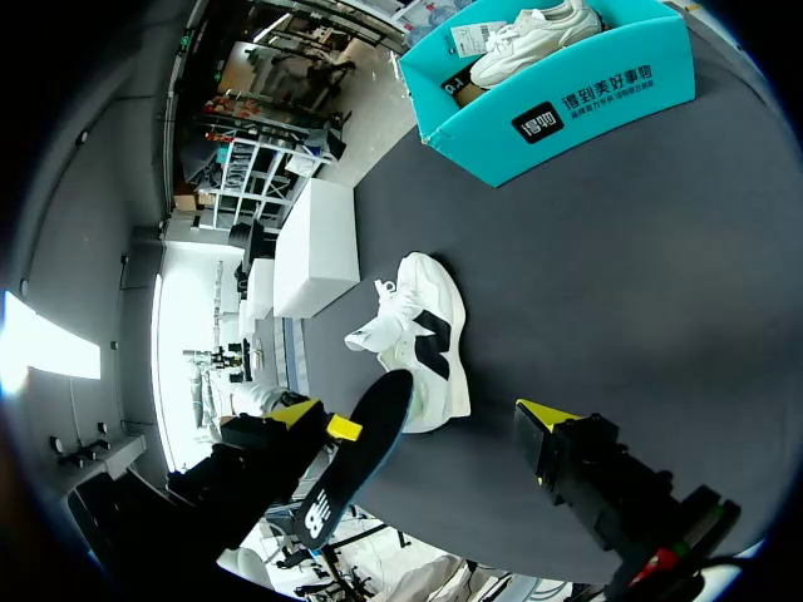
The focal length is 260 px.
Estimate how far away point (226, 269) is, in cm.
373.1
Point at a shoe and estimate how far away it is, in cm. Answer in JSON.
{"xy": [414, 332], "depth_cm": 37.4}
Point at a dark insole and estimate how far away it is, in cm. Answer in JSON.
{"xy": [380, 410], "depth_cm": 29.8}
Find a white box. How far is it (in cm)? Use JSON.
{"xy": [316, 245], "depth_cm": 58.2}
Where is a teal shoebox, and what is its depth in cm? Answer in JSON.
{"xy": [517, 116], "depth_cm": 22.7}
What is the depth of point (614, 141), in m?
0.226
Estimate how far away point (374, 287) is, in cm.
60.3
